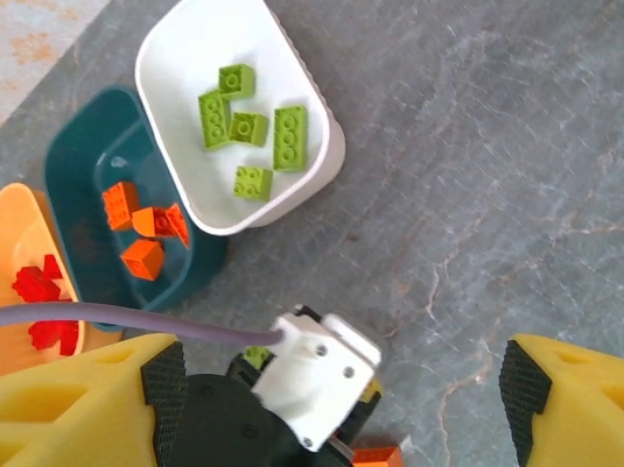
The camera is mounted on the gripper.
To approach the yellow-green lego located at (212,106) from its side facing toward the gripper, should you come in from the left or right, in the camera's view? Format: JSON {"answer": "right"}
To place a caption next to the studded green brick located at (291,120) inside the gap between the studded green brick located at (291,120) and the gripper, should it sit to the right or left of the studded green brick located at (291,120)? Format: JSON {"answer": "right"}
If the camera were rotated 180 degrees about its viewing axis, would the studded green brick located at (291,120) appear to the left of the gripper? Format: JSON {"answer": "no"}
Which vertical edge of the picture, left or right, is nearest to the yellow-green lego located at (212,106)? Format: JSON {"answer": "left"}
